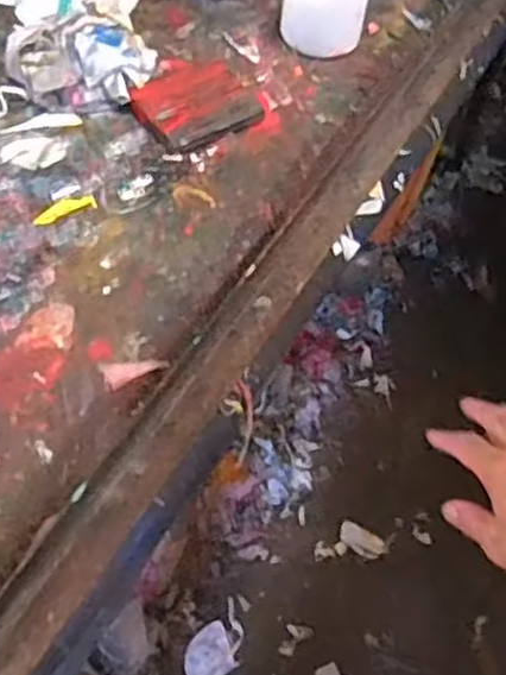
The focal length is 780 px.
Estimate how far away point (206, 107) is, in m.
0.81
